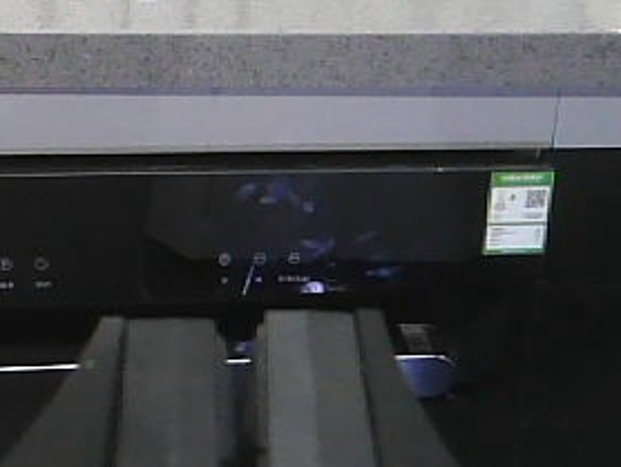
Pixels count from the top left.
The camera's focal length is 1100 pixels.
(1) Tell me which of the point at (215,94) and the point at (584,392) is more distant from the lens.
Solution: the point at (584,392)
(2) quick check: the point at (452,135) or the point at (260,432) closer to cam?
Solution: the point at (260,432)
(3) How far is the point at (260,432) from the point at (108,153) (cm)?
Solution: about 66.4 centimetres
(4) Can you tell how far the point at (472,83) is from the camera (cm)?
Solution: about 75.0 centimetres
(5) What's the camera depth reading for the point at (108,153) (cm)?
Solution: about 74.4 centimetres
(6) Find the distance between the point at (492,349) and the camera. Use cm.
Solution: about 85.2 centimetres
